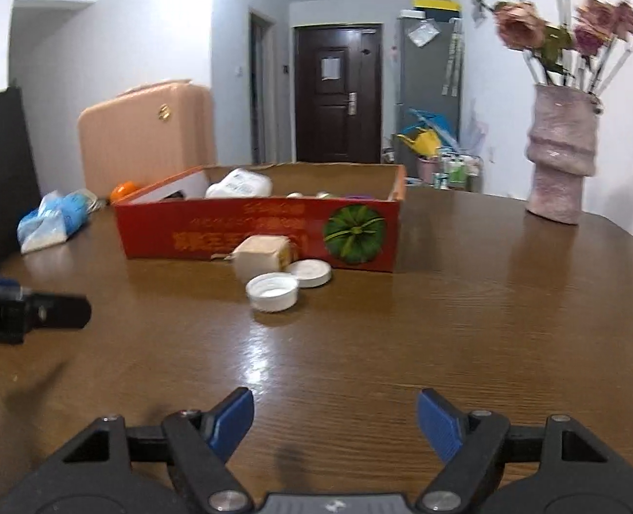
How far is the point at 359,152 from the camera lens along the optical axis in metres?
4.626

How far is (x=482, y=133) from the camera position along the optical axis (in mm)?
1918

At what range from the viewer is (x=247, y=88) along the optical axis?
3275 millimetres

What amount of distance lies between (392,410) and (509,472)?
0.241 feet

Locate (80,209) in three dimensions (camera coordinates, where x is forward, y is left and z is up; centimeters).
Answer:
(55.3, 42.5, 10.1)

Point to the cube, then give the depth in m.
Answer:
[261, 255], 0.308 m

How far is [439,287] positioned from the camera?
0.306 meters

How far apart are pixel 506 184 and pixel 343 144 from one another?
11.201 ft

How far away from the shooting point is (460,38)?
2.398 metres

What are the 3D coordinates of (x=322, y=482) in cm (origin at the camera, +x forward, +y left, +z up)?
(14.0, -0.2, -10.0)

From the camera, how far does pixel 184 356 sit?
22.7cm

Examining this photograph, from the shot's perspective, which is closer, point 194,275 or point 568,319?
point 568,319

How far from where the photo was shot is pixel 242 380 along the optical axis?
0.206 meters

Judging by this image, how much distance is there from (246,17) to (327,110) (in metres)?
1.807

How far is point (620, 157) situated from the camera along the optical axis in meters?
0.536

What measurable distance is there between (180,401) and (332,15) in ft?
16.308

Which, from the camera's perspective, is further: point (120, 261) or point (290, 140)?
point (290, 140)

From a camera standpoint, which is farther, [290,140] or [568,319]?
[290,140]
